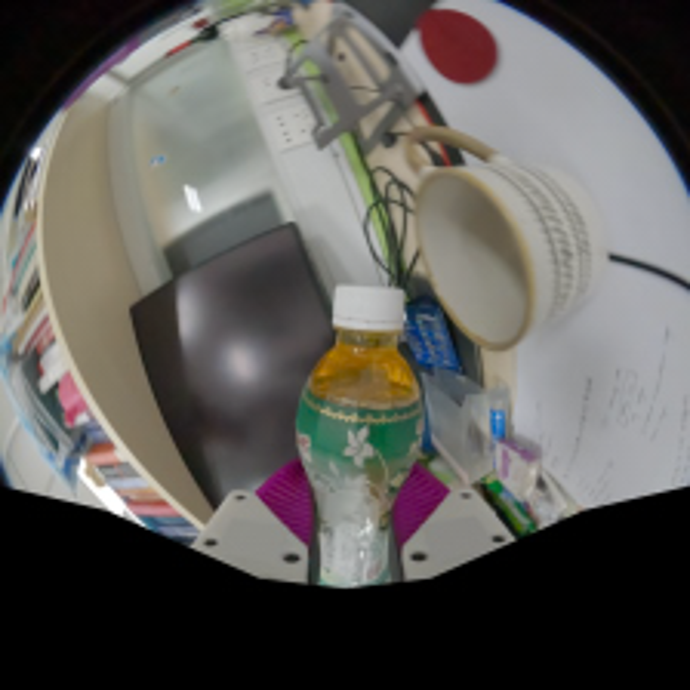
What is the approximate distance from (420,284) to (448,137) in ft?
0.954

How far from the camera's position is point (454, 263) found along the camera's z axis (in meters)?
0.146

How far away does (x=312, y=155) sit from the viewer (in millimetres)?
360

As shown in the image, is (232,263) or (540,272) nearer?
(540,272)

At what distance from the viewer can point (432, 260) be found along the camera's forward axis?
0.144 m

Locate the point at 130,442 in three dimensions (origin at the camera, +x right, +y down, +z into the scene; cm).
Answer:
(-29.6, 13.5, 25.8)

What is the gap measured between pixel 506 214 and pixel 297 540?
0.126 m

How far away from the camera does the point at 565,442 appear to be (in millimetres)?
162

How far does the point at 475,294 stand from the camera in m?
0.143

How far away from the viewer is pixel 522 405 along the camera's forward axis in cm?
22.7

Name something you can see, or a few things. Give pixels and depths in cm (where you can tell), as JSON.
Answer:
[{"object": "small blue box", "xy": [442, 334], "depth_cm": 32.3}, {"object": "white cap", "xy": [368, 306], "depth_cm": 9.6}, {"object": "dark monitor", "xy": [223, 334], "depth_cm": 35.4}, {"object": "large curved white panel", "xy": [109, 263]}, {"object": "green label", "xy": [365, 442]}, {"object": "pale desk", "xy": [571, 401], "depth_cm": 15.0}]

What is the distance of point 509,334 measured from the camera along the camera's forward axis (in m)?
0.105

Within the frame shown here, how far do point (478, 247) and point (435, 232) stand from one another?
3.4 cm

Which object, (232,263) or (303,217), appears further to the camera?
(303,217)

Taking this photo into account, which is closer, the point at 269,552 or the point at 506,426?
the point at 269,552

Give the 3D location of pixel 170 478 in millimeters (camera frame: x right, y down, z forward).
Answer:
(-268, 207, 306)

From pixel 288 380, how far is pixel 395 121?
361 mm

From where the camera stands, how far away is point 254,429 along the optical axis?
0.361 meters
